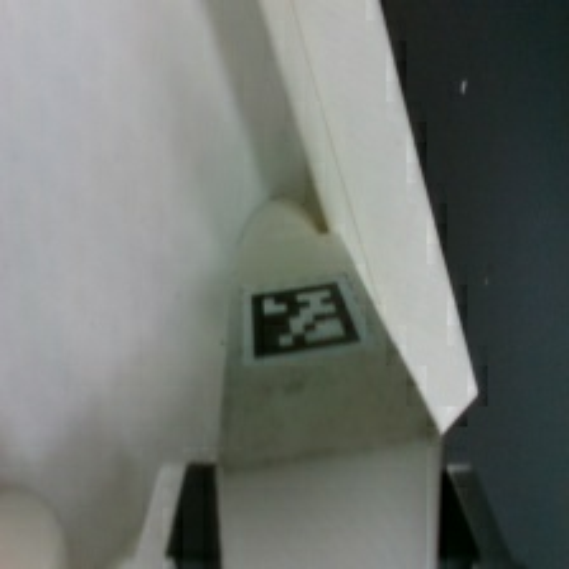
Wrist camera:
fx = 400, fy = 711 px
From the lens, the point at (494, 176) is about 14.8 centimetres away.
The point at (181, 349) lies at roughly 14.2 centimetres from the camera.
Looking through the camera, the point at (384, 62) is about 10.7 centimetres away.
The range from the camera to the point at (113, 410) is 14.3 centimetres.
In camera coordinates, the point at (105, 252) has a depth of 13.3 centimetres.
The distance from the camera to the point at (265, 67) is 12.8 centimetres.
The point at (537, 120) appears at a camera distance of 14.6 centimetres.
